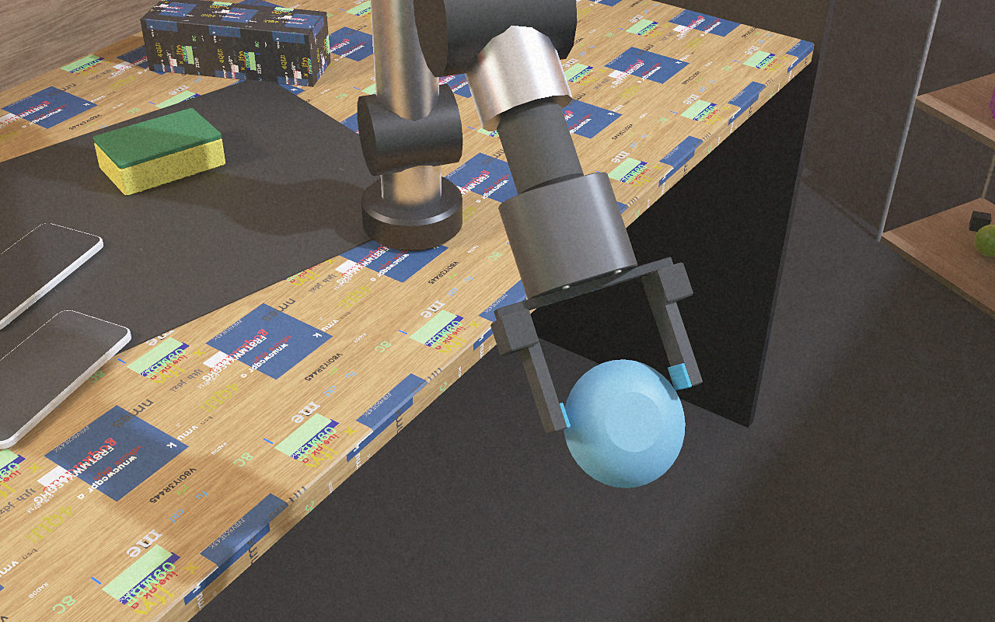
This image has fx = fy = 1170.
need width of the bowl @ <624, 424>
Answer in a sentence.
I'd estimate 7.2 cm.
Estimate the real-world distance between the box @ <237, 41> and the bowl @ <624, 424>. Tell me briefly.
88.2 cm or so.
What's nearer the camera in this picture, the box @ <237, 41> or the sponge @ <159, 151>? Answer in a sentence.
The sponge is closer.
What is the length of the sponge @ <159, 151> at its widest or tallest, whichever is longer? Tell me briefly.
Maybe 12.7 cm.
